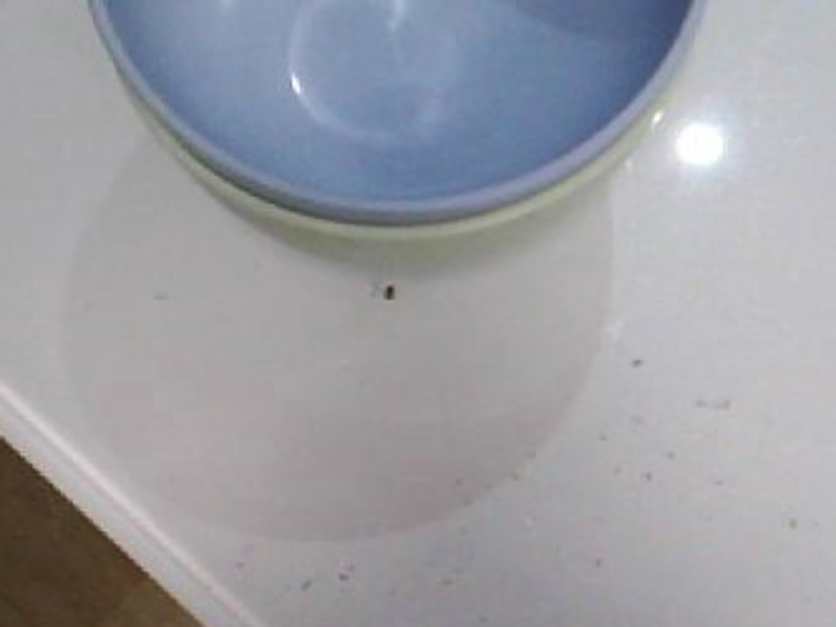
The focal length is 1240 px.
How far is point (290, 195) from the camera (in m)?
0.251
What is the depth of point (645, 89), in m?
0.262
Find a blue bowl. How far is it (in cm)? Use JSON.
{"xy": [421, 51], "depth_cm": 33.0}
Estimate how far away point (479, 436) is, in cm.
31.0
